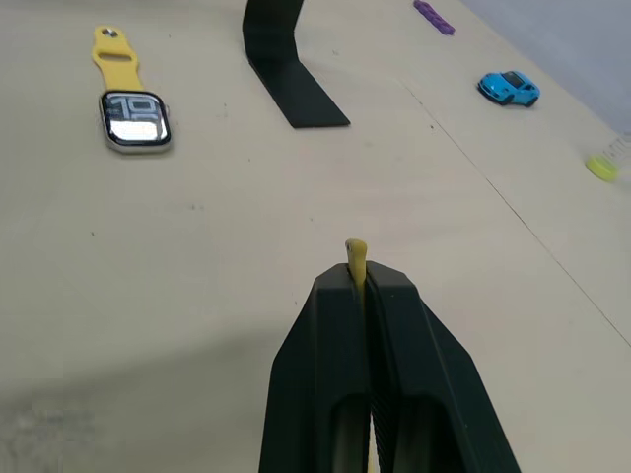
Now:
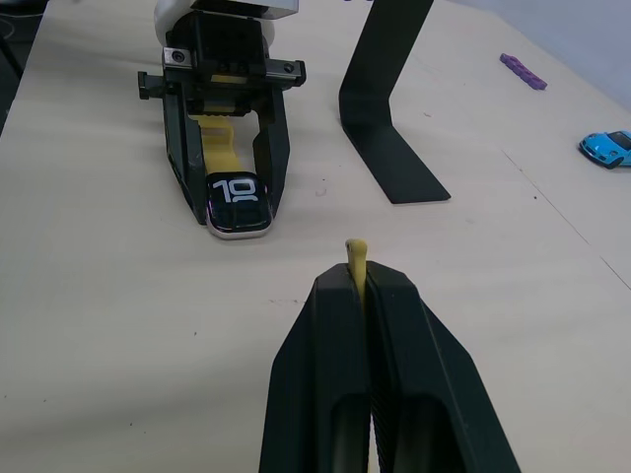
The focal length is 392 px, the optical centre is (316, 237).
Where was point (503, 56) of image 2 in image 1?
[416, 2]
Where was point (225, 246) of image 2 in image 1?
[121, 160]
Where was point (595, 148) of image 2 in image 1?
[491, 86]
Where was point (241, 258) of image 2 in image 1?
[138, 171]
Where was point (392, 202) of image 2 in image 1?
[293, 126]
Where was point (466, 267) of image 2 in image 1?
[360, 181]
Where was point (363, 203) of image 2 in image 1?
[264, 126]
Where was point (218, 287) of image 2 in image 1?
[115, 195]
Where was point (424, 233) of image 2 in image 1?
[322, 153]
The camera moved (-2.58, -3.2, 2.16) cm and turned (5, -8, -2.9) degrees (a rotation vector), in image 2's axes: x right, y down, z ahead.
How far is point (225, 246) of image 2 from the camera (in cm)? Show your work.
In image 1: (121, 160)
Lens distortion: small
Without the rotation = (121, 160) rotated by (-5, 8, 2.9) degrees = (190, 191)
Shift in y = 191 - 246 = -55 px
Pixels from centre = 191 - 237 = -46 px
Depth = (focal length * move down - pixels from centre * move ahead) / shift = (392 * (-3.2) - (-46) * 2.16) / (-55) = (-1254.4 - (-99.36)) / (-55) = -1155.04 / (-55) = 21.0 cm
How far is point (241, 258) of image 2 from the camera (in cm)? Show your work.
In image 1: (138, 171)
Lens distortion: small
Without the rotation = (138, 171) rotated by (-5, 8, 2.9) degrees = (204, 201)
Shift in y = 201 - 258 = -57 px
Pixels from centre = 201 - 237 = -36 px
Depth = (focal length * move down - pixels from centre * move ahead) / shift = (392 * (-3.2) - (-36) * 2.16) / (-57) = (-1254.4 - (-77.76)) / (-57) = -1176.64 / (-57) = 20.6 cm
